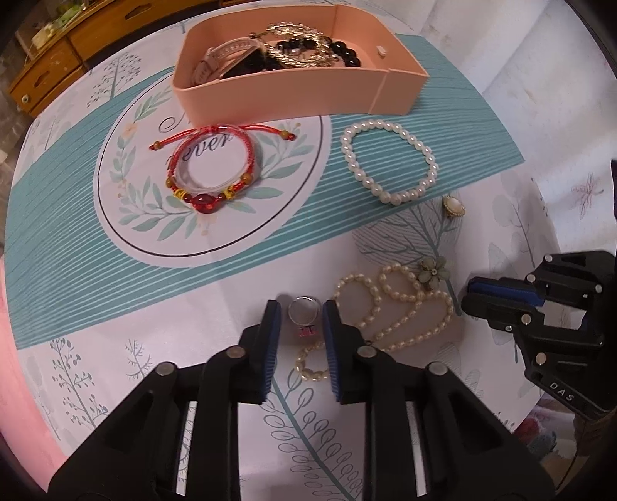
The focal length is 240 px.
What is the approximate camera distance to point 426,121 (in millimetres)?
170

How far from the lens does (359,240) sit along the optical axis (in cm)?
14.2

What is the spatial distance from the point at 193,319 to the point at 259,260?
2.14 inches

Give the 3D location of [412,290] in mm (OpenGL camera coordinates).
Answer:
(69, -29, -137)

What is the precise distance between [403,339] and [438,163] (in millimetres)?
136

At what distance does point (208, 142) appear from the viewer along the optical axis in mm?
150

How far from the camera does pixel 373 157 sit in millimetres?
156

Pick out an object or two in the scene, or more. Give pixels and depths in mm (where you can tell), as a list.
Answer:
- counter (193, 320): 125 mm
- pearl necklace (412, 313)
- silver ring (304, 313)

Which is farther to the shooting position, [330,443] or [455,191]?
[455,191]

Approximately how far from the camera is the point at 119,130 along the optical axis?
150 millimetres

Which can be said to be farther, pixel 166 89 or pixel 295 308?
pixel 166 89

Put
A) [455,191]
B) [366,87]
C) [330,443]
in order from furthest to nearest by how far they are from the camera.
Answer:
1. [455,191]
2. [366,87]
3. [330,443]

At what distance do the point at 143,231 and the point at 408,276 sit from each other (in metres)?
0.18

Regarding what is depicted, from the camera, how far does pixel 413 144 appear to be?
0.16 metres

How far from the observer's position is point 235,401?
0.208 ft

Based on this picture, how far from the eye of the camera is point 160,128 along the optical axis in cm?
15.1

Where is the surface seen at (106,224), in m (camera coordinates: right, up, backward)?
(-0.146, 0.015, -0.133)

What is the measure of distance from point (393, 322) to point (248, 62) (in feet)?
0.69
